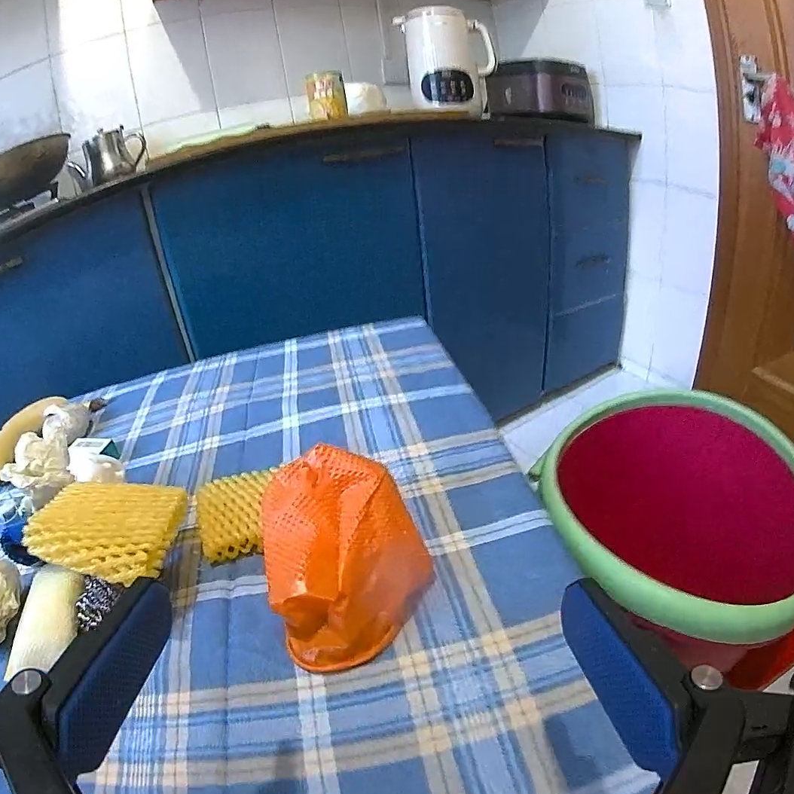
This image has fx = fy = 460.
Before I pick it up, is the orange bag wider than 20 centimetres? No.
Give the depth of the orange bag relative to the camera. 20.0 centimetres.
Report the depth value at the banana at x=28, y=419. 41.1 centimetres.
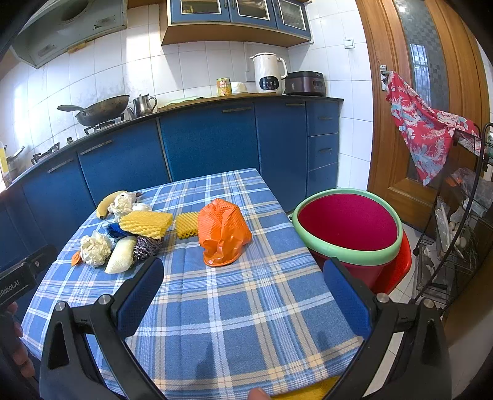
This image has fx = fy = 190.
Give the depth of the banana relative to the camera. 41.5 centimetres.
Report the depth value at the red stool. 29.6 centimetres.
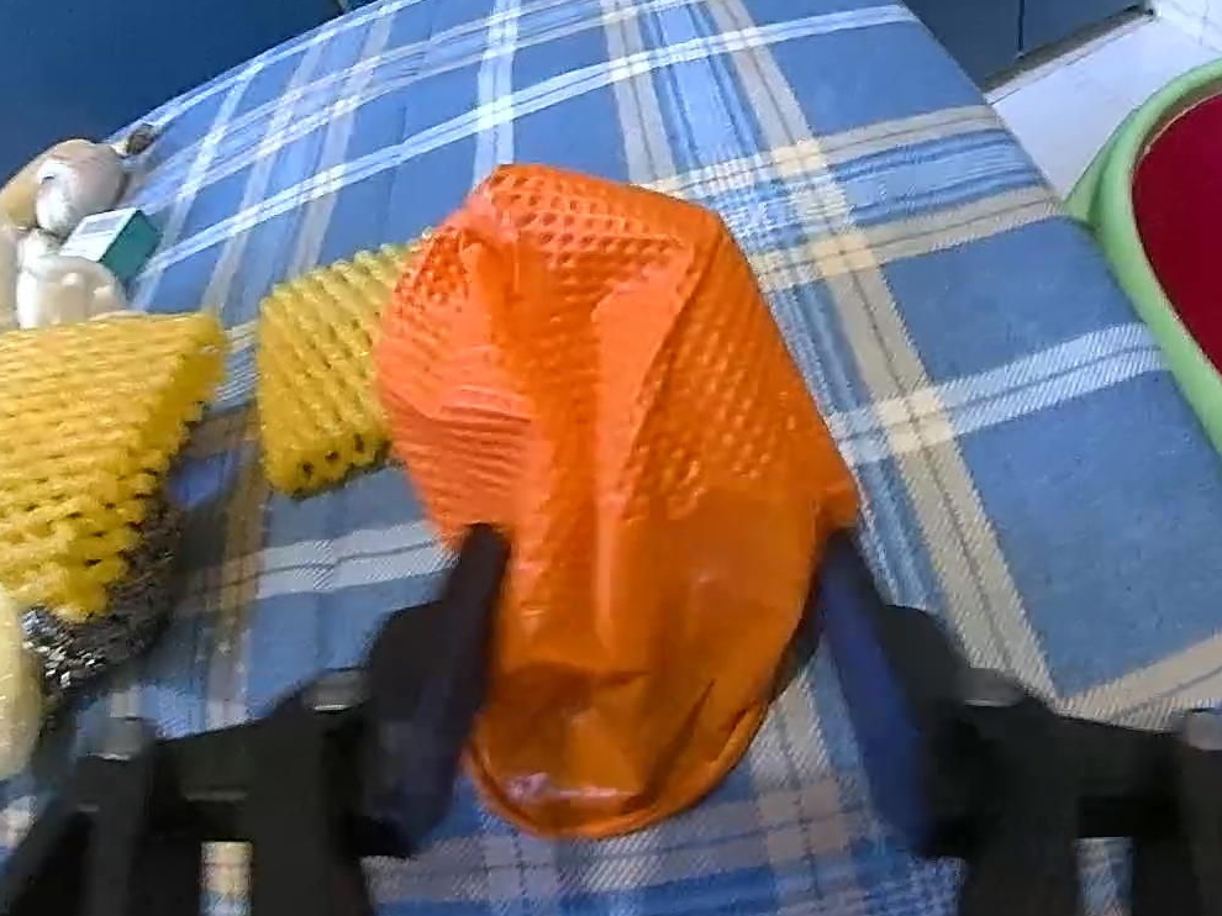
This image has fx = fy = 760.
Give the depth of the orange bag relative to the camera. 11.1 centimetres.
